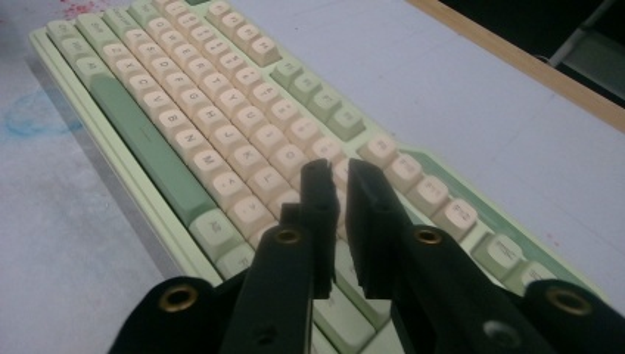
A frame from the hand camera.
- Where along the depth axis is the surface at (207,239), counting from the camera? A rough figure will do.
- ~15 cm.
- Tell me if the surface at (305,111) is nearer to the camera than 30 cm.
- Yes.
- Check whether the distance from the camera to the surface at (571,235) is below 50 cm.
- Yes.
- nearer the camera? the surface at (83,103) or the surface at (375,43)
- The surface at (83,103).
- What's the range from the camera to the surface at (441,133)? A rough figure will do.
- ~26 cm.
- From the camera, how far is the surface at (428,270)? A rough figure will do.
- ~6 cm.
